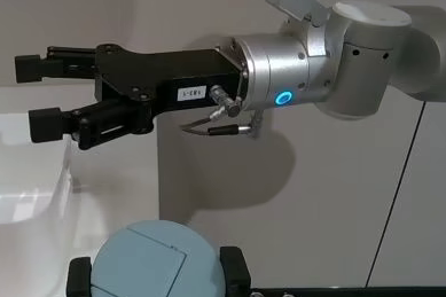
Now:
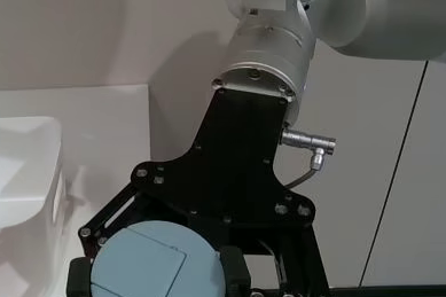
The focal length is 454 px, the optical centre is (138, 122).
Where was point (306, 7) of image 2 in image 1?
moved
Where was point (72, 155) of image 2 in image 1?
[79, 152]
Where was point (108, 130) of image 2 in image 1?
hidden
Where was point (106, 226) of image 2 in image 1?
moved
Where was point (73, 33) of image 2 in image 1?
[81, 30]
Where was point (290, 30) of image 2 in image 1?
moved
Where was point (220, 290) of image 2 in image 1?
on the gripper
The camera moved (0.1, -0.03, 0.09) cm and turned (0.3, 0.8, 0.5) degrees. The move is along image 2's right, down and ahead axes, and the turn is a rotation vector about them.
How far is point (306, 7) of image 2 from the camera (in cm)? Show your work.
In image 1: it moved, so can't triangulate
Depth ≈ 33.9 cm
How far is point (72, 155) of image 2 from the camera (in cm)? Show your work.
In image 1: (79, 152)
Lens distortion: small
With the camera's turn undone = (79, 152) rotated by (-0.3, -0.8, -0.5) degrees = (73, 155)
Parallax in x = 73 − 72 = 1 px, too small to triangulate
Depth ≈ 67.0 cm
